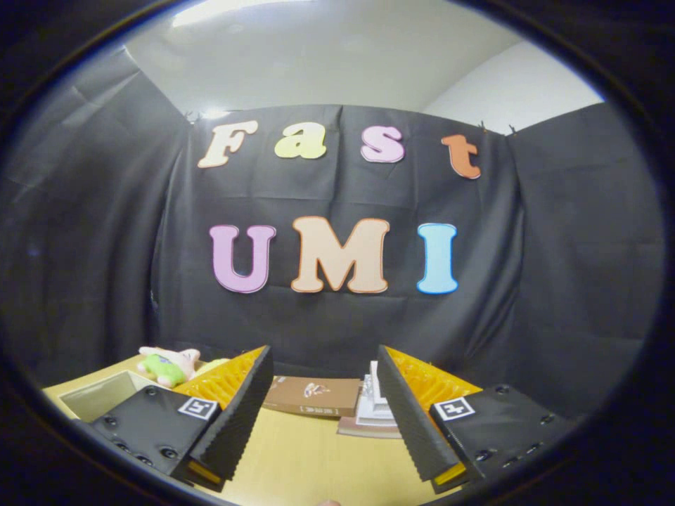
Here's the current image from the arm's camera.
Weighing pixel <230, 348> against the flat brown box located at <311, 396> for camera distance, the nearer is the flat brown box located at <311, 396>.
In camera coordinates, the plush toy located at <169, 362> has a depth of four hundred seventy-four millimetres.
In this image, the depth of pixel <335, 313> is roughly eight hundred seventy-five millimetres.
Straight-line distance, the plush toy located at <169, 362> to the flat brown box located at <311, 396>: four hundred forty-four millimetres.
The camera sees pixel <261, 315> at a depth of eight hundred ninety millimetres.
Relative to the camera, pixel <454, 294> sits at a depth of eight hundred forty-eight millimetres.
